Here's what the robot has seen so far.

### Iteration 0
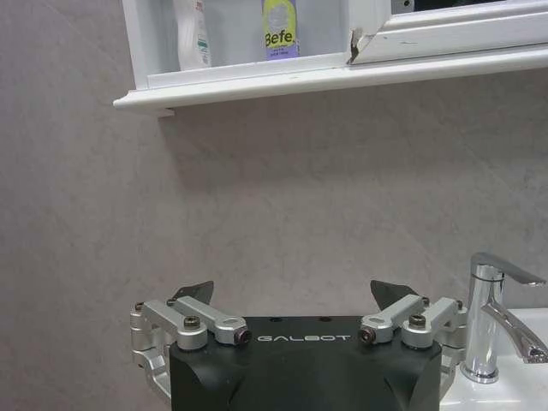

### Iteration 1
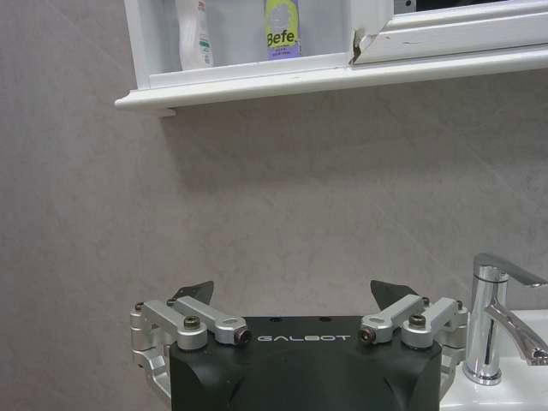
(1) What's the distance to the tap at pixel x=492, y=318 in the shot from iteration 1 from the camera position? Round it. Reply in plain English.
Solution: The distance from the camera to the tap at pixel x=492, y=318 in the shot from iteration 1 is 44 cm.
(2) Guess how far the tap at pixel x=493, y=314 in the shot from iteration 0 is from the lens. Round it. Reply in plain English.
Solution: The camera sees the tap at pixel x=493, y=314 in the shot from iteration 0 at a depth of 44 cm.
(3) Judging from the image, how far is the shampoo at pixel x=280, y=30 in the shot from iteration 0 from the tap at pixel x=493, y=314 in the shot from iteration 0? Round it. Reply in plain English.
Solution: Going straight from the shampoo at pixel x=280, y=30 in the shot from iteration 0 to the tap at pixel x=493, y=314 in the shot from iteration 0 covers 46 cm.
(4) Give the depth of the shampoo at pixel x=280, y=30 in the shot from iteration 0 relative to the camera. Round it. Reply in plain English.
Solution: The distance between the lens and the shampoo at pixel x=280, y=30 in the shot from iteration 0 is 41 cm.
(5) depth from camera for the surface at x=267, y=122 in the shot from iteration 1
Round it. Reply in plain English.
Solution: Looking through the camera, the surface at x=267, y=122 in the shot from iteration 1 is about 51 cm away.
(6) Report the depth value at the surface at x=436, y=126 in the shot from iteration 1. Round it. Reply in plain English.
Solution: The camera is separated from the surface at x=436, y=126 in the shot from iteration 1 by 50 cm.
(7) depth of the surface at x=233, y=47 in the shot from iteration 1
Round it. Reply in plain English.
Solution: Looking through the camera, the surface at x=233, y=47 in the shot from iteration 1 is about 50 cm away.
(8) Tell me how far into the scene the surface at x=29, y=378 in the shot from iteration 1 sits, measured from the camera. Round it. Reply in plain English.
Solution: The camera sees the surface at x=29, y=378 in the shot from iteration 1 at a depth of 64 cm.
